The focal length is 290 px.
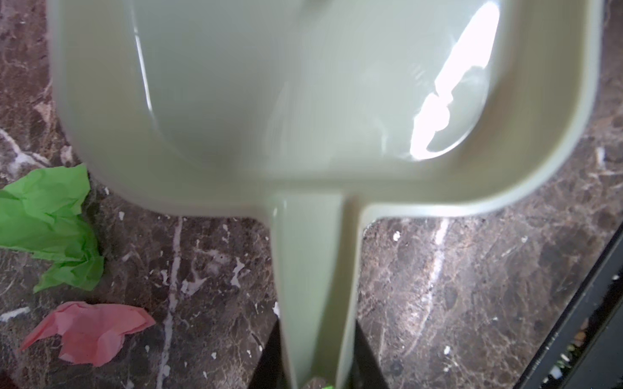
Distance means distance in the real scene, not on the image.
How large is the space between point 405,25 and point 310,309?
2.85 inches

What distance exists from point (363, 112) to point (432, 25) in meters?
0.027

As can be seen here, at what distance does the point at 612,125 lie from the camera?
0.146 meters

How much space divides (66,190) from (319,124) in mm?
221

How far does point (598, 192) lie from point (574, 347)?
84mm

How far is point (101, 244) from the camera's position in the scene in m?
0.220

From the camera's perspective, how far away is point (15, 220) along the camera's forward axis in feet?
0.641

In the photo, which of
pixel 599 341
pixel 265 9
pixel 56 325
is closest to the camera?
pixel 265 9

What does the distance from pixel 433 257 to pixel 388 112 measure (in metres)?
0.124

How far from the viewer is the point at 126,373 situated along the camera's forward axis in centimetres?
23.3

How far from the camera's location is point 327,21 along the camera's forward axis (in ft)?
0.238

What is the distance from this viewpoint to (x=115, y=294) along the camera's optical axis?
22.4 cm

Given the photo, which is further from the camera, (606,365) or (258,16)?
(606,365)

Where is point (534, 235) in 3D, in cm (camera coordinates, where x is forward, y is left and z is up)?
(16.2, -12.6, -2.1)

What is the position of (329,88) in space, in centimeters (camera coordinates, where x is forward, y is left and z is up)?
(7.7, -0.5, 2.7)

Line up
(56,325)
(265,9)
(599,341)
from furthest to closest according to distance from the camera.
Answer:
1. (56,325)
2. (599,341)
3. (265,9)

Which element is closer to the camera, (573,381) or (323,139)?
(323,139)

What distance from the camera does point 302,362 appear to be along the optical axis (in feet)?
0.247

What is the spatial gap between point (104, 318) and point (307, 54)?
24.2 centimetres

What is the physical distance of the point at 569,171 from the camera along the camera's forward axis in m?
0.154

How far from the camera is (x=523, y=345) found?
17.3 centimetres

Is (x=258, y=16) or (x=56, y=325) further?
(x=56, y=325)

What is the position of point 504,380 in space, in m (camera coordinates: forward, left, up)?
(0.178, -0.116, -0.103)
